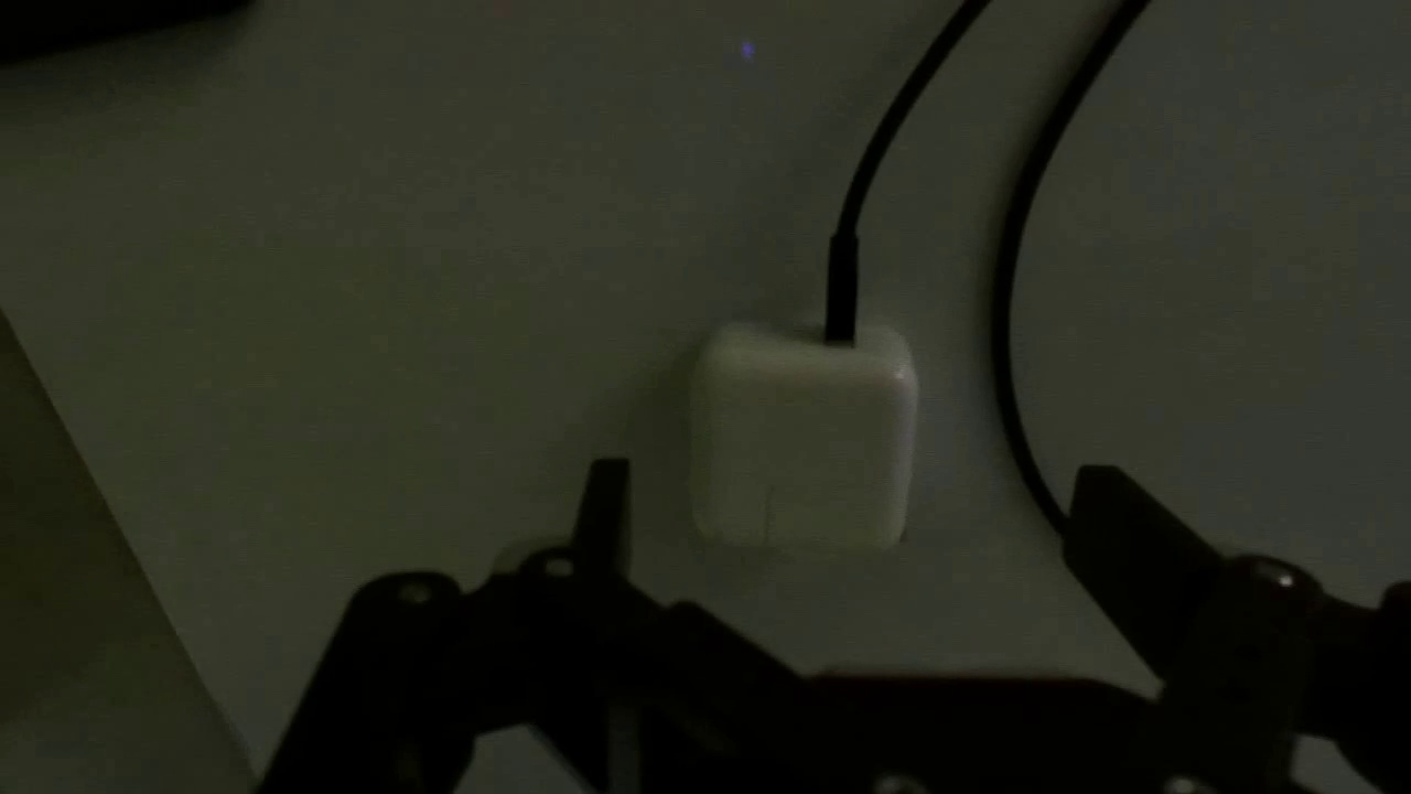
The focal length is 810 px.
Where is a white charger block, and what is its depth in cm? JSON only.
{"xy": [804, 440], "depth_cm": 15.7}
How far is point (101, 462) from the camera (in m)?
0.240
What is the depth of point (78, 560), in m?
0.258
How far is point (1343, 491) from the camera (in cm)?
18.0
